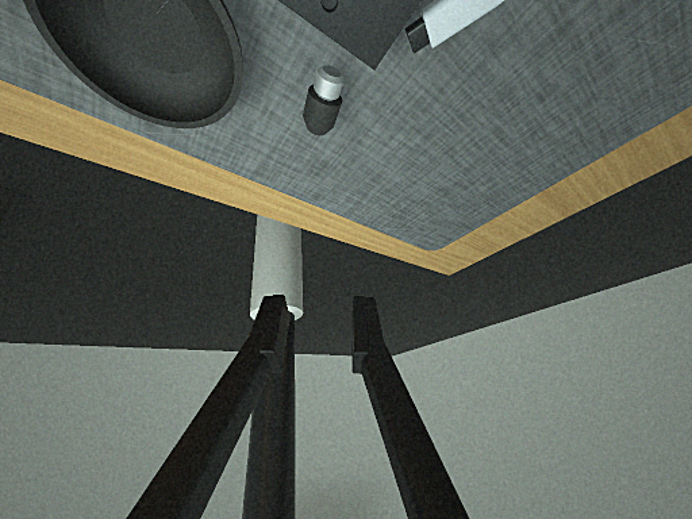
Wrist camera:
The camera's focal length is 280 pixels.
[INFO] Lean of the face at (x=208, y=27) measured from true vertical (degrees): 64
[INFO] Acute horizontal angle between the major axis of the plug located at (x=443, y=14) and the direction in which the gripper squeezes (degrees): 32
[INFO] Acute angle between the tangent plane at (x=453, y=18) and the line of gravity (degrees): 90
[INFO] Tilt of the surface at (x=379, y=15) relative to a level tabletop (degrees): 0
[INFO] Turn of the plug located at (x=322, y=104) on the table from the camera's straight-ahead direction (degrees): 22
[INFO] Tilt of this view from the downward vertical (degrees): 60
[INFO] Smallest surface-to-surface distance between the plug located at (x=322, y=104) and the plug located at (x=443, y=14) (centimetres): 4.0
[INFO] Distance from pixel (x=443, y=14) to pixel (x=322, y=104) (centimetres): 7.6
